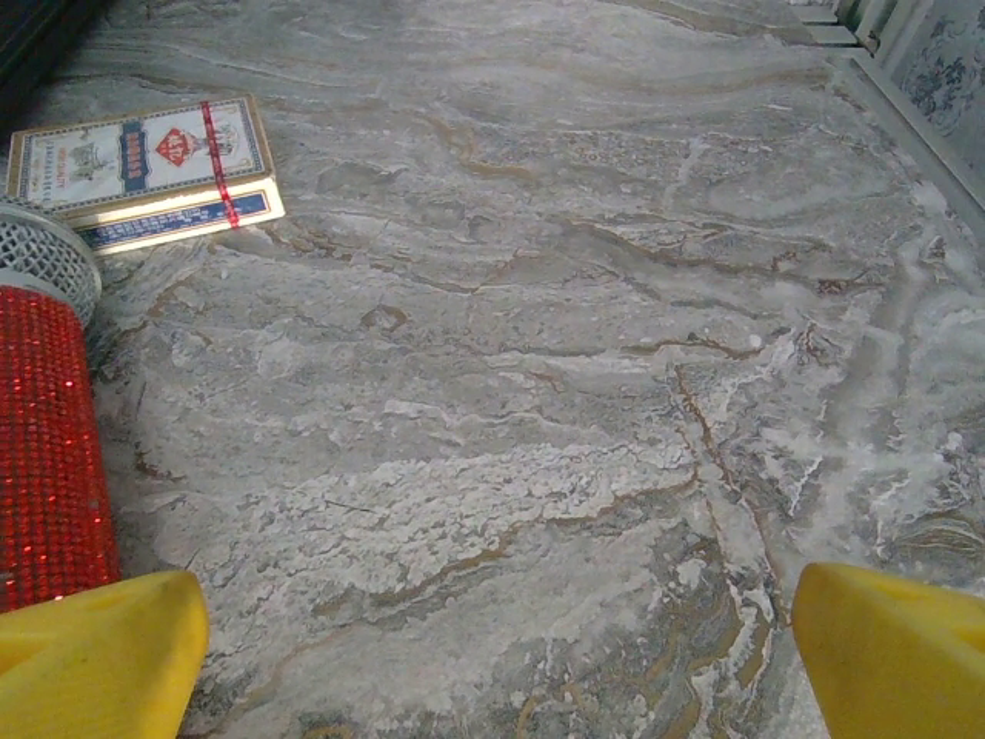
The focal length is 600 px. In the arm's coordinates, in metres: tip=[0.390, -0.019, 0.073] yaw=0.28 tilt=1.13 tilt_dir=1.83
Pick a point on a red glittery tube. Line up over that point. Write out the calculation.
Red glittery tube: at (56, 527)
Going straight down, the gripper lands at: (493, 680)
Gap right in the image ≈ -0.090 m
Gap up in the image ≈ 0.022 m
Image right, in the arm's axes = (cos(yaw), sin(yaw)) = (cos(0.28), sin(0.28)) = (0.961, 0.276)
Image up, in the arm's axes = (-sin(yaw), cos(yaw)) = (-0.276, 0.961)
Move = gap right × image right + gap up × image up = -0.090 × (0.961, 0.276) + 0.022 × (-0.276, 0.961) = (-0.093, -0.004) m
Target = tip + move = (0.390, -0.019) + (-0.093, -0.004) = (0.297, -0.023) m
Distance to move = √((-0.093)² + (-0.004)²) = 0.093 m
Lined up before moving (within 0.02 m)? 0.093 ≥ 0.02, so no
